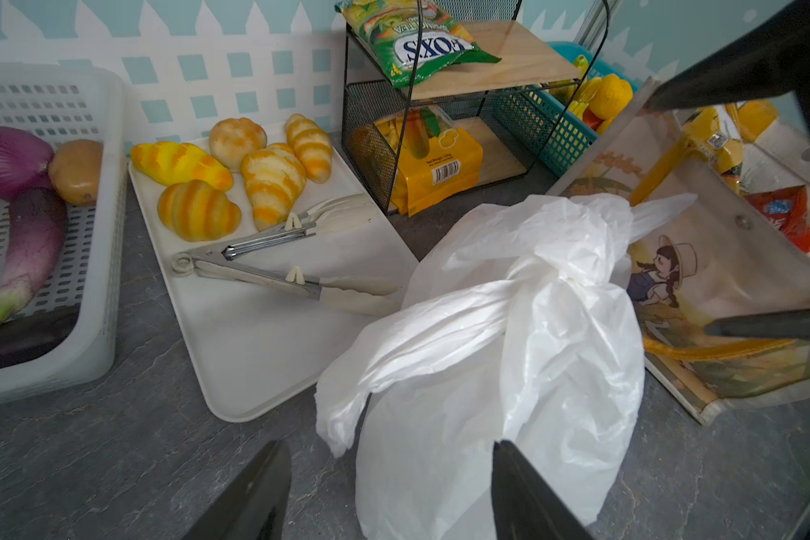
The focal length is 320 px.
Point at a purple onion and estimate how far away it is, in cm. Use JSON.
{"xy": [7, 156], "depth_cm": 32.9}
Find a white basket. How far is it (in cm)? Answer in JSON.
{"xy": [65, 104], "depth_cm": 36.8}
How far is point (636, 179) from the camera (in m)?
0.348
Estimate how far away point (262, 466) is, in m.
0.079
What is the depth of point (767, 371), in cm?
32.5
